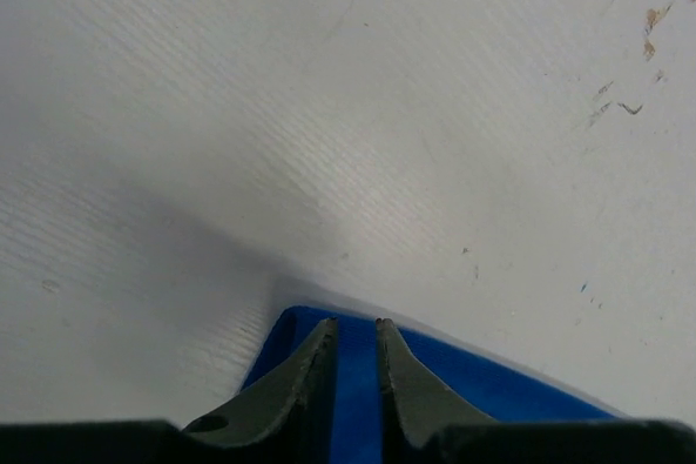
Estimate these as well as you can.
<question>Quick one: is the blue cloth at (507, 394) leftward of the tool tip?</question>
<answer>Nope</answer>
<question>Camera-to-blue cloth range? Report lengths in cm.</question>
<answer>~23.2 centimeters</answer>
